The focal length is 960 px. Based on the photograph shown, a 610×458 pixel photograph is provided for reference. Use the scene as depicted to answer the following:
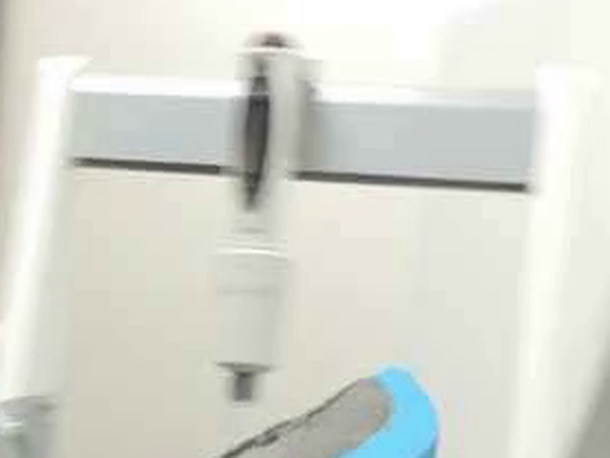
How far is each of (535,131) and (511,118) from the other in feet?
0.045

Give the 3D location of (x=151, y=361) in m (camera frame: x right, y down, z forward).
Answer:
(-0.215, 0.186, 1.329)

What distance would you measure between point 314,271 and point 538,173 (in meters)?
0.846

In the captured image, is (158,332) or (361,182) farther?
(158,332)

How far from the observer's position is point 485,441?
644mm

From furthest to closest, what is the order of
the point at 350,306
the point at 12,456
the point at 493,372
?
1. the point at 350,306
2. the point at 493,372
3. the point at 12,456

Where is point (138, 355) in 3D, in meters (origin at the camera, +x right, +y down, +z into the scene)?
(-0.234, 0.177, 1.331)

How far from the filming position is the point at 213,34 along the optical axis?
4.396 ft

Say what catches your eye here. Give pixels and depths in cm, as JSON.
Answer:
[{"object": "pipette", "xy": [253, 306], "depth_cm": 46.2}]

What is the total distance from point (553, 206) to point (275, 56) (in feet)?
0.514

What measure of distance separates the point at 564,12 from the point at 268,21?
0.762 meters

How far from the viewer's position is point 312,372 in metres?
1.309

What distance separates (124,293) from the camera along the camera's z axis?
52.43 inches

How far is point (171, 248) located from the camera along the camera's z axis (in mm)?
1323

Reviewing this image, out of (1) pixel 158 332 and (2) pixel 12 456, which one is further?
(1) pixel 158 332

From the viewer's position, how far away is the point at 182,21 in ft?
4.435

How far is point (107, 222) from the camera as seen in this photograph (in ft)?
4.353

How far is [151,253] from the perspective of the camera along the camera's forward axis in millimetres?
1327
